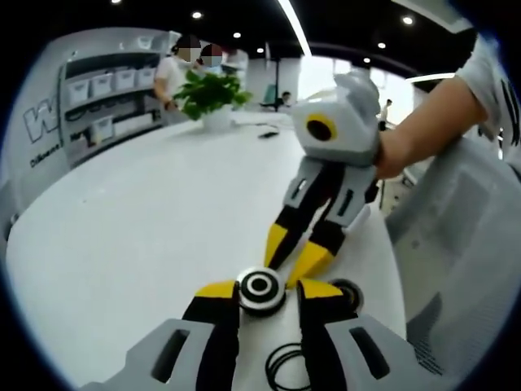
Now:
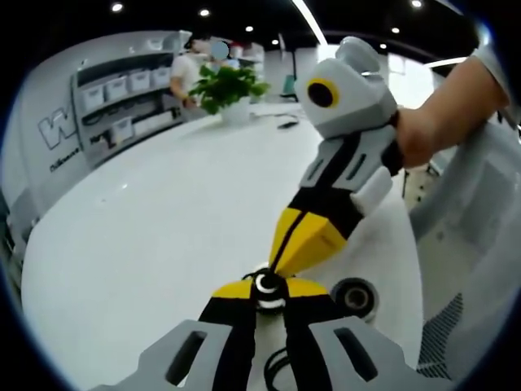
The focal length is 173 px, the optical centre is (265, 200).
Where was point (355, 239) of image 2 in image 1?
hidden
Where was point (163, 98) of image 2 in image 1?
[145, 99]
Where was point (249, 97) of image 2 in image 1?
[232, 105]
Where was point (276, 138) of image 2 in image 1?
[256, 148]
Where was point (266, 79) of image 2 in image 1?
[248, 87]
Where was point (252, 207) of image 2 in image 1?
[238, 214]
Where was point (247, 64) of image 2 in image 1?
[230, 71]
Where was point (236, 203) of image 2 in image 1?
[221, 210]
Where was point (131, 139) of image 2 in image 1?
[111, 139]
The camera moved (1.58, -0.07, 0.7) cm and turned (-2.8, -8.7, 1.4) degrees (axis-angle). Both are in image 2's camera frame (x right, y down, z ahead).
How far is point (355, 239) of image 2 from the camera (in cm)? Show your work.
Same point in image 1: hidden, so can't triangulate
Estimated depth ≈ 17.0 cm
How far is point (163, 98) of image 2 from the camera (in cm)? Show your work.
Same point in image 1: (145, 99)
Lens distortion: too large to triangulate
Estimated depth ≈ 199.1 cm
